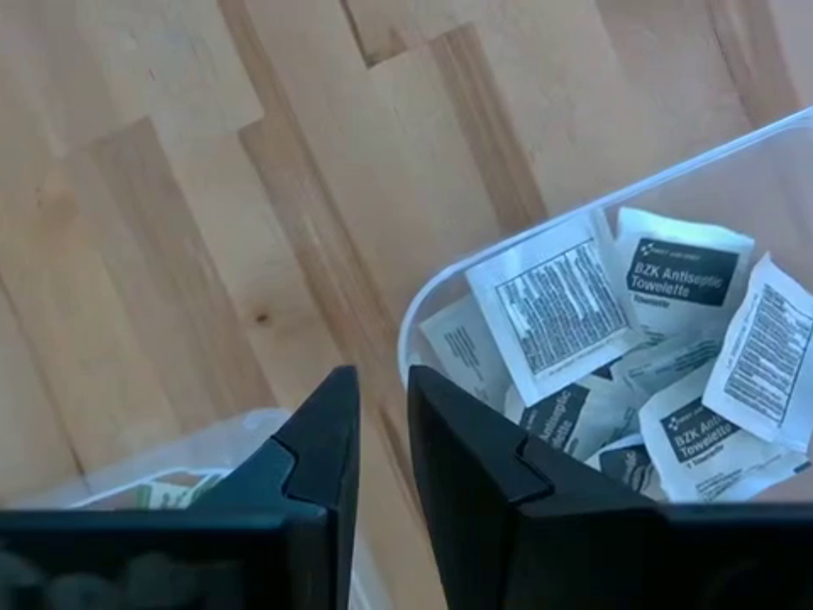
Panning which way, right or left, would carry the dark label seen at column 678, row 271 out of view before it ever reaches the centre?
Answer:
Left.
If the square white packet seen at column 551, row 293 is tapped gently on its left side as the camera sees it, so it shifts a bit, are the dark label seen at column 678, row 271 and the square white packet seen at column 551, row 293 further apart or closer together afterwards?
Answer:
Closer together.
Which way should the square white packet seen at column 551, row 293 slide to reach the nearer side edge of the photo, left or right?
Answer:
Right.
